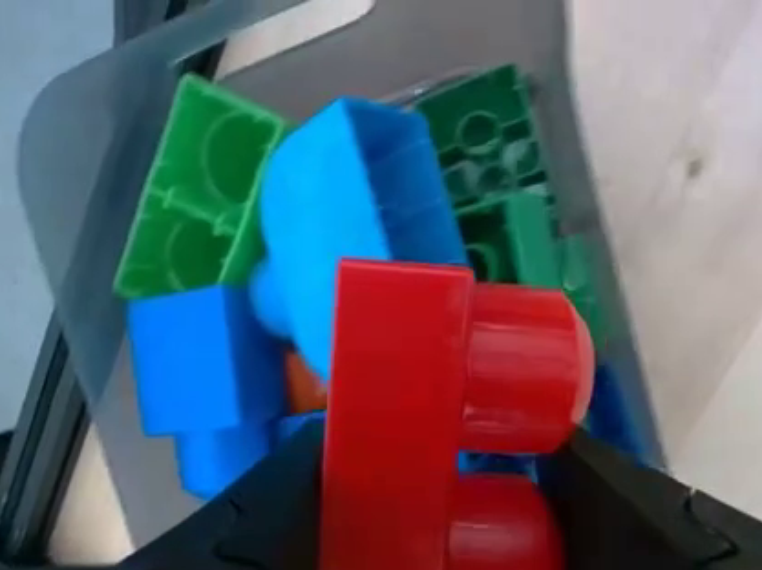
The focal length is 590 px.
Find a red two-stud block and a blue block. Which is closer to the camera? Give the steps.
Red two-stud block: pixel (463, 364), depth ≈ 7.9 cm
Blue block: pixel (207, 357), depth ≈ 15.5 cm
Depths: 7.9 < 15.5
Answer: red two-stud block
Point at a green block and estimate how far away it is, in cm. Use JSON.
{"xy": [194, 240], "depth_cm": 16.3}
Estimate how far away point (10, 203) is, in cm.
129.4
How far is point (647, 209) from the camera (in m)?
0.190
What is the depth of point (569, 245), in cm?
14.9
